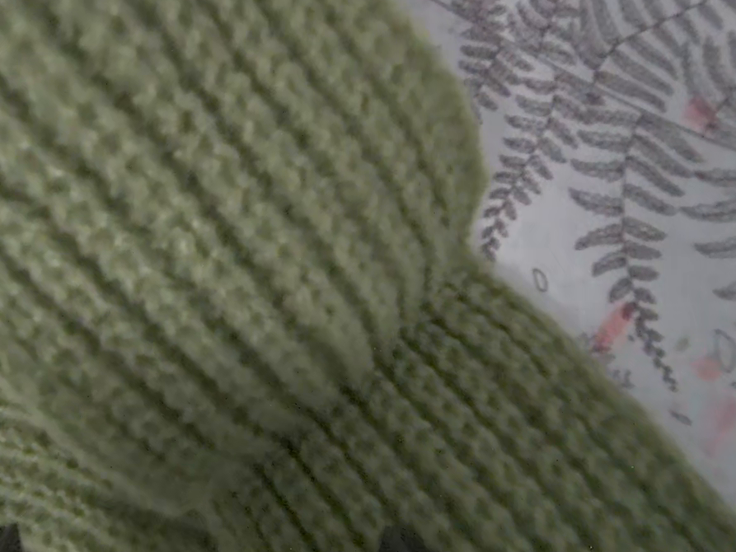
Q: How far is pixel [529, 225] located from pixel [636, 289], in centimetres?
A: About 2.6 centimetres, straight-line.
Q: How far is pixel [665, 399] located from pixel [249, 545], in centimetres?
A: About 9.4 centimetres, straight-line.
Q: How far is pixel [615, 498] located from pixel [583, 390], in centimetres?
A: About 1.8 centimetres, straight-line.
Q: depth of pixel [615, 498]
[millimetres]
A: Roughly 124 millimetres.
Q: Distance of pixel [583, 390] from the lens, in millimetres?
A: Maybe 128 millimetres.
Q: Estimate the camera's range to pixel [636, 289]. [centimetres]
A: 14.4 centimetres from the camera.
